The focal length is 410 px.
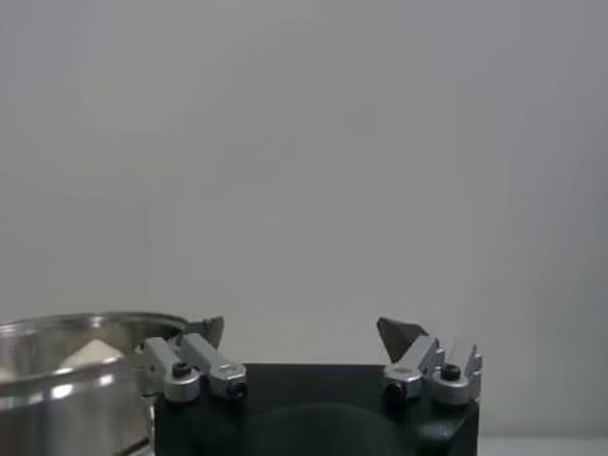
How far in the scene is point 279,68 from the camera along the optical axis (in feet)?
2.152

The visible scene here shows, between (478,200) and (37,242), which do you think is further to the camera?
(37,242)

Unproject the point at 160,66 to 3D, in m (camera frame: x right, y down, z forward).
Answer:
(-0.242, -0.271, 0.678)

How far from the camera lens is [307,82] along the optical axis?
652 mm

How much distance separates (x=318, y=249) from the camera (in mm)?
640

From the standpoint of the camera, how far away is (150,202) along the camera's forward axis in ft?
2.208

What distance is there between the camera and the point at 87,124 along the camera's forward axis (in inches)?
27.25

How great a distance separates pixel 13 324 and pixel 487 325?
626 millimetres

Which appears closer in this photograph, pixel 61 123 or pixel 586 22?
pixel 586 22

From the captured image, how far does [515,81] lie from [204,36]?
48.8 centimetres

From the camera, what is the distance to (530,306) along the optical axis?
602 mm

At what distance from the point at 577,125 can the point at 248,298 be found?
1.796 ft

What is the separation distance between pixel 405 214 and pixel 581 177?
9.83 inches

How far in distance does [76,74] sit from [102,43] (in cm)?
7.1

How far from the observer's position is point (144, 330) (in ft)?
1.584

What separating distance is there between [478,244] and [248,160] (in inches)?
14.68

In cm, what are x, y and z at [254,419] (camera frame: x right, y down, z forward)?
(-1.7, 6.5, 13.7)

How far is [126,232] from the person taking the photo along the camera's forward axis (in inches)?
26.56

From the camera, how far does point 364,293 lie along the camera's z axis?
2.062 feet

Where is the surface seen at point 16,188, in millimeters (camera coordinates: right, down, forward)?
(-512, -69, 701)
